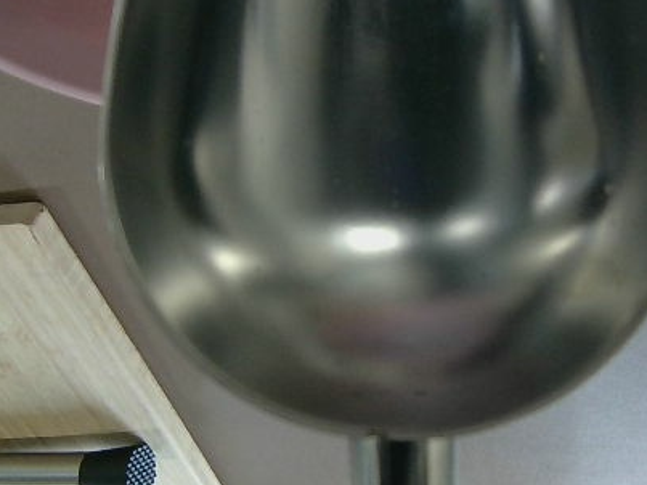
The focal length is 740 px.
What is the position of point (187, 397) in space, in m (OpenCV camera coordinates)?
(-0.079, 0.090, 0.435)

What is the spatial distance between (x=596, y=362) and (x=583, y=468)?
32.7 centimetres

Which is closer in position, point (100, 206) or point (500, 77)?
point (500, 77)

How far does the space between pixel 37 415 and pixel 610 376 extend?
318mm

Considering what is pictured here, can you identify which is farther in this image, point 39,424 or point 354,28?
point 39,424

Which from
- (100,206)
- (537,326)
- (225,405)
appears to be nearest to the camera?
(537,326)

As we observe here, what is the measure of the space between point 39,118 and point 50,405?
7.56 inches

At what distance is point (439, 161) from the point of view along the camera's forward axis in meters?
0.135

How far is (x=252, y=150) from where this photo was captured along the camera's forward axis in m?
0.135

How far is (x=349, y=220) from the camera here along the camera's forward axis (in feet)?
0.436

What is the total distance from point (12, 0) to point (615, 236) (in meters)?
0.152

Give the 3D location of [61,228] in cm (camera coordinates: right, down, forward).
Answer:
(-12.3, -0.7, 35.1)

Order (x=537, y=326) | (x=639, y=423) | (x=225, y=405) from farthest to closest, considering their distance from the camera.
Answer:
1. (x=225, y=405)
2. (x=639, y=423)
3. (x=537, y=326)

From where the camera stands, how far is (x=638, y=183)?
138 millimetres

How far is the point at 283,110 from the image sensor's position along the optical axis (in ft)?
0.443

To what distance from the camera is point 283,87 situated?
0.135 meters

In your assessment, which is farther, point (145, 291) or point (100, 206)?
point (100, 206)

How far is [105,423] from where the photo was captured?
0.436 meters

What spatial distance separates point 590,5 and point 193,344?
96 mm

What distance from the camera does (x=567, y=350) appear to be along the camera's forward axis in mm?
134

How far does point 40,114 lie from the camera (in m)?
0.307

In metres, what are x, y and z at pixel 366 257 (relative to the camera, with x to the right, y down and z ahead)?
(0.008, 0.003, 0.132)

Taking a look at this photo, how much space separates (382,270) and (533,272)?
2.7 cm
